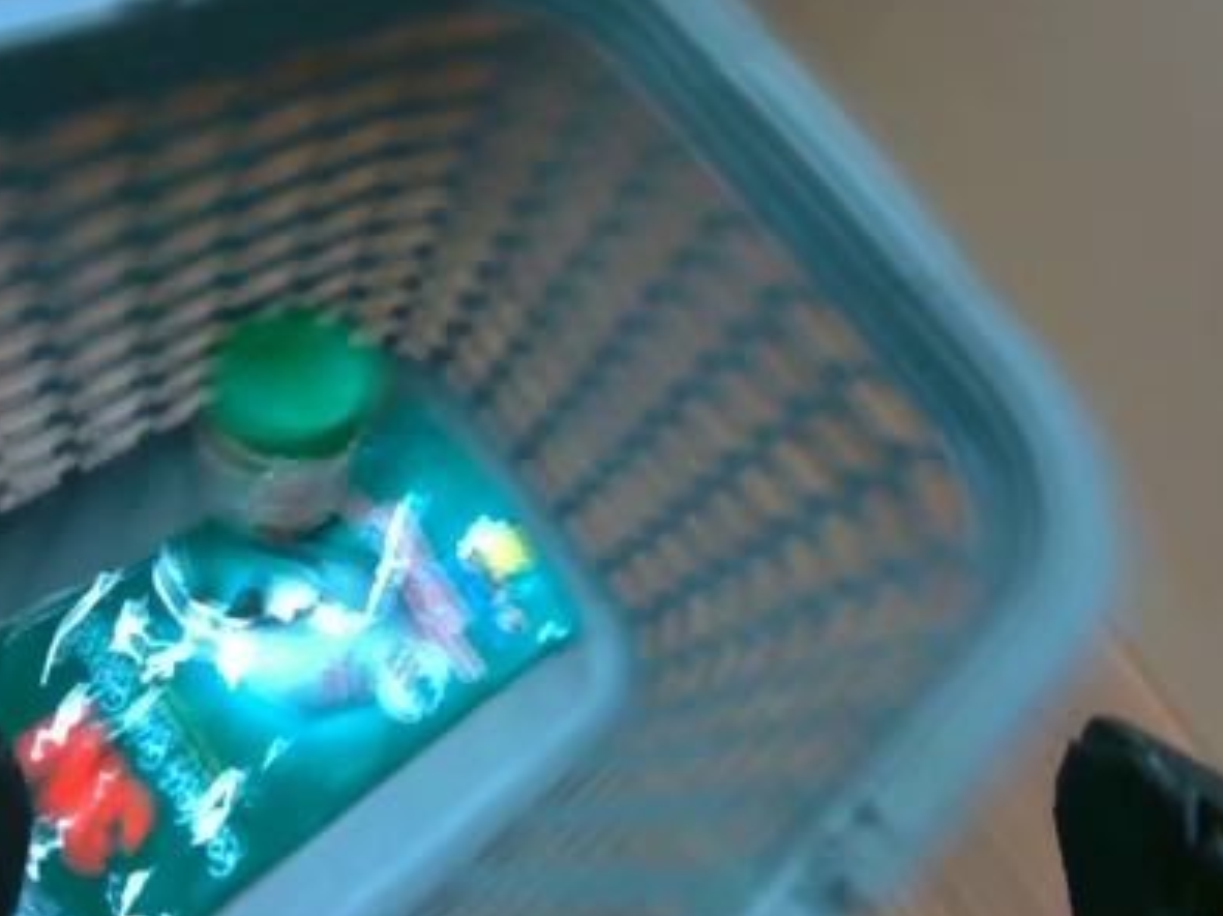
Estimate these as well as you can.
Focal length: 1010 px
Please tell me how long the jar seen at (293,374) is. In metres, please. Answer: 0.094 m.
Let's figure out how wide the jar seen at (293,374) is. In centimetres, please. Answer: 5.7 cm, roughly.
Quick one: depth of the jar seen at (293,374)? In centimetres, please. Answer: It's about 37.9 cm away.
